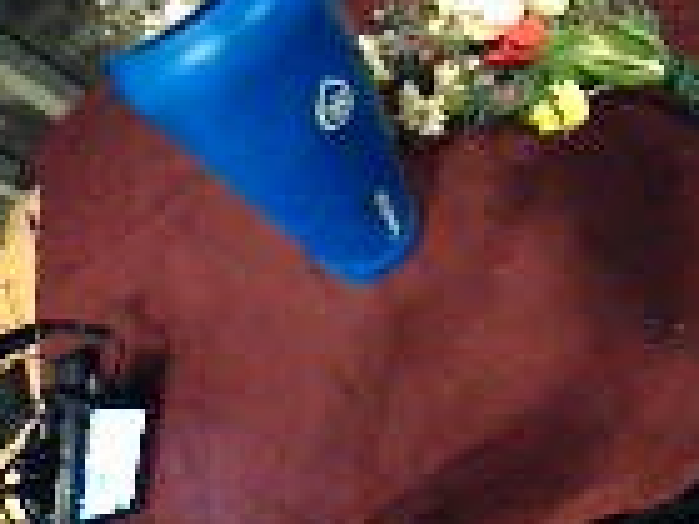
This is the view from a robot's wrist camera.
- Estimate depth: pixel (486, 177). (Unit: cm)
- 34.2 cm
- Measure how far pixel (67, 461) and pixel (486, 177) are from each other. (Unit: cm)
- 48.1 cm
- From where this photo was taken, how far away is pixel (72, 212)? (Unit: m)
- 0.542 m
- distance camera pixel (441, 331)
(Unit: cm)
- 32.6 cm
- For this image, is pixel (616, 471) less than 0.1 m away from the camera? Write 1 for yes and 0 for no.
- 0
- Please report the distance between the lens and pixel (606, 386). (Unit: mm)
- 274 mm
